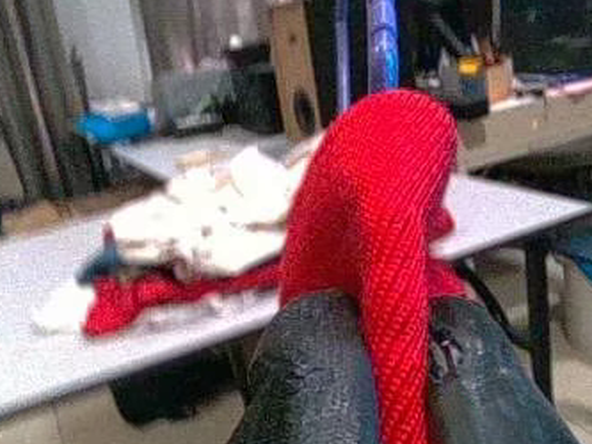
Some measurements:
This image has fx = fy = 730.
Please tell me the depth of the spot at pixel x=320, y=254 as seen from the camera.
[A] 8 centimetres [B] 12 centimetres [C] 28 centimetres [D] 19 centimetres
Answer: A
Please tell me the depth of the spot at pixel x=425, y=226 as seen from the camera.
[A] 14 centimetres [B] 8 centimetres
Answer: B
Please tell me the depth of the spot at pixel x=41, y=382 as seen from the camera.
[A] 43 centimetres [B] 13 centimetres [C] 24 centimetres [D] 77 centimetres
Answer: D
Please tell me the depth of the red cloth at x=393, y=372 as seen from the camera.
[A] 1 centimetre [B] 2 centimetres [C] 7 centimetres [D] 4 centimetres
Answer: C
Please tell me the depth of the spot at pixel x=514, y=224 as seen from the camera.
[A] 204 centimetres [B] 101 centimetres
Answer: B
